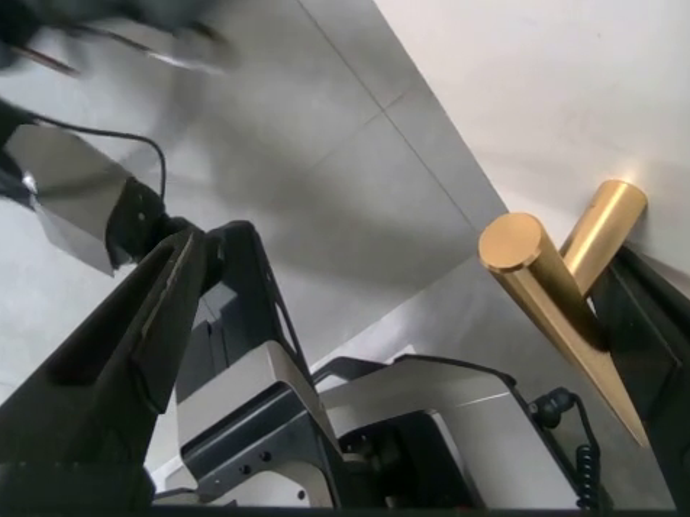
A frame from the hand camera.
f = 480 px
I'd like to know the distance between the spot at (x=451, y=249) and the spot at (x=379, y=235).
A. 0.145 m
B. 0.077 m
A. 0.145 m

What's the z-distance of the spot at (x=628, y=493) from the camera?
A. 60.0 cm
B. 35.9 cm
A. 60.0 cm

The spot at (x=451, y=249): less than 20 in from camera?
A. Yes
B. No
B. No

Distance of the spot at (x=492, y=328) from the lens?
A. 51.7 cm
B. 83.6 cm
B. 83.6 cm

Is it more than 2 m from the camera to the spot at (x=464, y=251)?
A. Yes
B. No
B. No

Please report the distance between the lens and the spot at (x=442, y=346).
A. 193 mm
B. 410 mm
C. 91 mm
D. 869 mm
D. 869 mm

